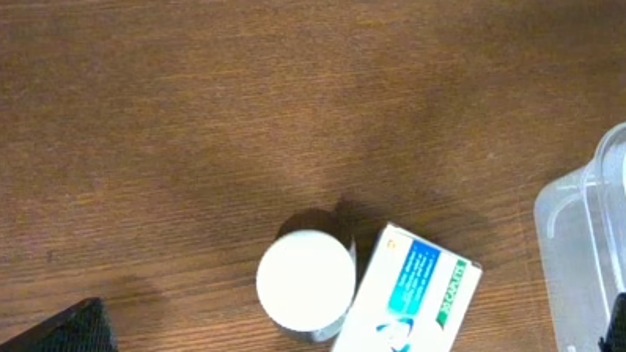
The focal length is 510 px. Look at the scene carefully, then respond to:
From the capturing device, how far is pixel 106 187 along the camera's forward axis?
0.921 ft

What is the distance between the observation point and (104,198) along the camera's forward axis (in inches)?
11.01

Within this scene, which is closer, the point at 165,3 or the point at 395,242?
the point at 395,242

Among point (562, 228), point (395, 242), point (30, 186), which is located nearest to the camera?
point (395, 242)

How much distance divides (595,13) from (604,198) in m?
0.167

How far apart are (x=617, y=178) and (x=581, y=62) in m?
0.138

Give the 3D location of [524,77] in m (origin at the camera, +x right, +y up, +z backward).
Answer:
(0.121, 0.056, -0.280)

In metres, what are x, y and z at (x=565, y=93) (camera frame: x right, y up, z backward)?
(0.144, 0.047, -0.277)

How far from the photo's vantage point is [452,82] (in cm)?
28.1

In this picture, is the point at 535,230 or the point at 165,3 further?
the point at 165,3

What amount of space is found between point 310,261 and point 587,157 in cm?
19.3

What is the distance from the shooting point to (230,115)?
0.285m

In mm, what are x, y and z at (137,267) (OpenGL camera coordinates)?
(-88, -46, -272)

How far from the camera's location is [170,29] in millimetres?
296

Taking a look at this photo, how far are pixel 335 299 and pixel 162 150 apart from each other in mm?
162

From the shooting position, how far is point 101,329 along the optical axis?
9.8 cm

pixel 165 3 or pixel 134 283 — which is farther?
pixel 165 3

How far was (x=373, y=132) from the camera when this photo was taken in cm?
27.9

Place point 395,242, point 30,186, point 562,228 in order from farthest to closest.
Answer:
1. point 30,186
2. point 562,228
3. point 395,242

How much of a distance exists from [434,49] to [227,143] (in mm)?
128

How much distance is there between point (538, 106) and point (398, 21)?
0.094 metres

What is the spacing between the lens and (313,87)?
285mm

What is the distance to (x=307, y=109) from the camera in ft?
0.929
